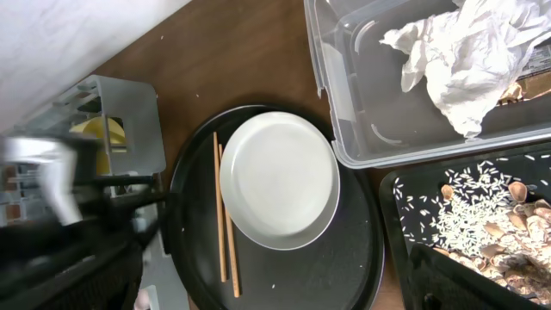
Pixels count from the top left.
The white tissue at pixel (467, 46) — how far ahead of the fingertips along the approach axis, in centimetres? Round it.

20 cm

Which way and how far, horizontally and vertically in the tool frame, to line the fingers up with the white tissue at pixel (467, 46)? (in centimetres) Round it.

18 cm to the right and 6 cm up

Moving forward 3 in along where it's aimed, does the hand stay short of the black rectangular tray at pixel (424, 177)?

yes

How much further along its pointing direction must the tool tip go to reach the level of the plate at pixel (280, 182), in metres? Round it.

0.27 m

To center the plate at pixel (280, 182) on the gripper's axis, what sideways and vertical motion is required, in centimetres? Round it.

1 cm to the right and 13 cm down

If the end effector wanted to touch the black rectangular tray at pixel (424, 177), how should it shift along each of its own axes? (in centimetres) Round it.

17 cm to the right, 8 cm down and 20 cm forward

